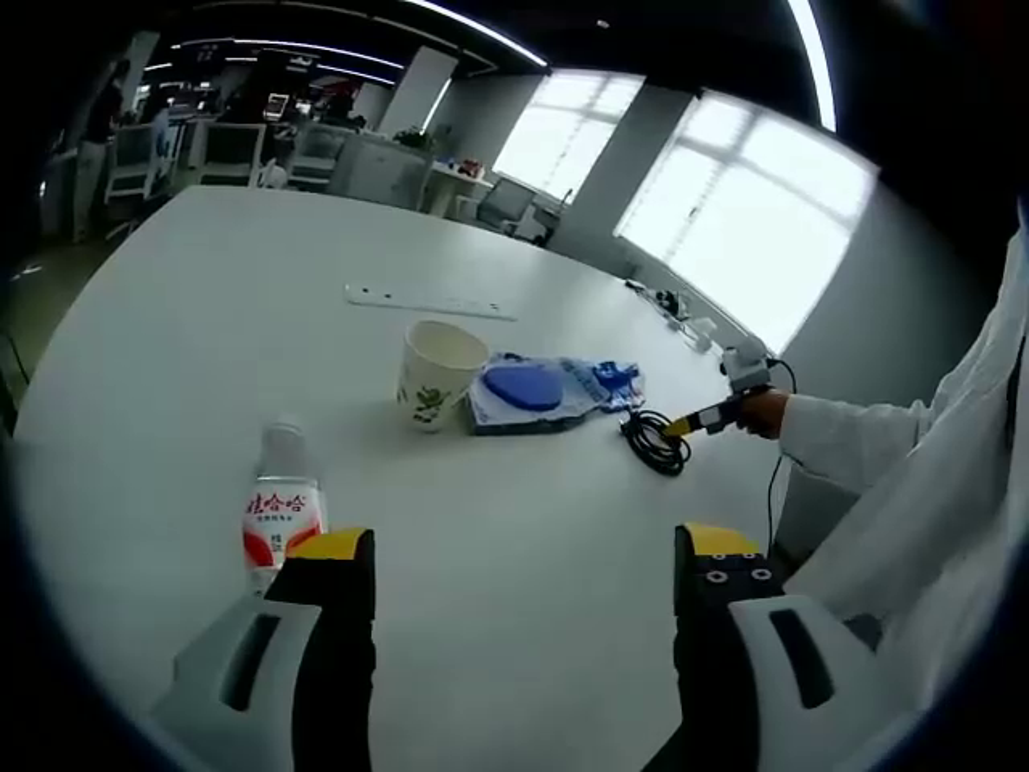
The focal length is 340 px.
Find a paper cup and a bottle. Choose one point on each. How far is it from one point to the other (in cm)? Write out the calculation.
Paper cup: at (426, 386), depth ~ 25.9 cm
Bottle: at (283, 515), depth ~ 12.8 cm
Offset across the image ~ 7.6 cm
Depth offset = 25.9 - 12.8 = 13.1 cm
Distance = sqrt(offset across the image**2 + depth offset**2) = sqrt(7.6**2 + 13.1**2) = 15.1 cm
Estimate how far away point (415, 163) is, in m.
1.272
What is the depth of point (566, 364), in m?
0.486
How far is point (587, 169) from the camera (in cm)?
293.3
